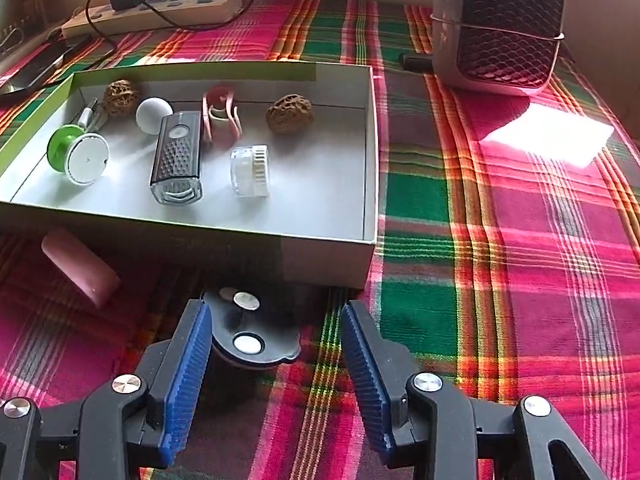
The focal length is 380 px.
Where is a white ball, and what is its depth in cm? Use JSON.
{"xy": [150, 114], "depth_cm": 24.3}
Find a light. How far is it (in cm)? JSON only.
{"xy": [550, 134], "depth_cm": 24.0}
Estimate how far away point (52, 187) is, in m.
0.23
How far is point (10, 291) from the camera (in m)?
0.18
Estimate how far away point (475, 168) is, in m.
0.22
